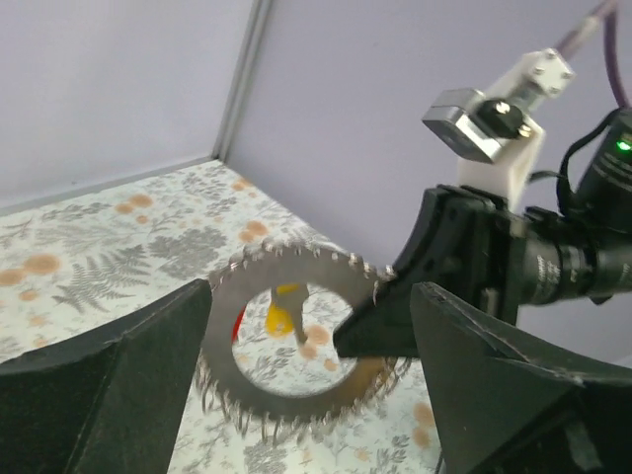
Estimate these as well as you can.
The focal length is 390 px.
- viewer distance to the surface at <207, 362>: 24.5 centimeters
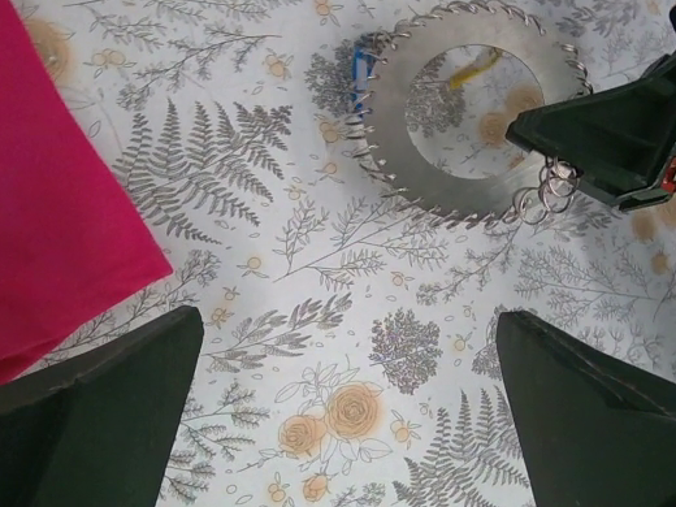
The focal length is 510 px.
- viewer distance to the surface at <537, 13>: 43.5 centimeters
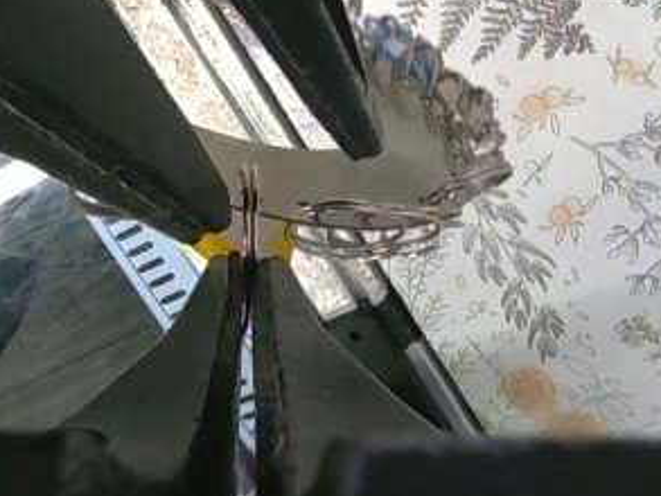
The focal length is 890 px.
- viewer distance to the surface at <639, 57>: 40.3 centimeters
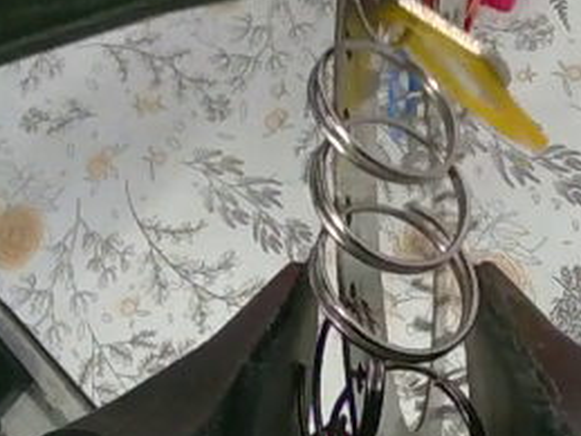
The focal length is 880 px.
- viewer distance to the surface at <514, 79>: 46.6 centimeters
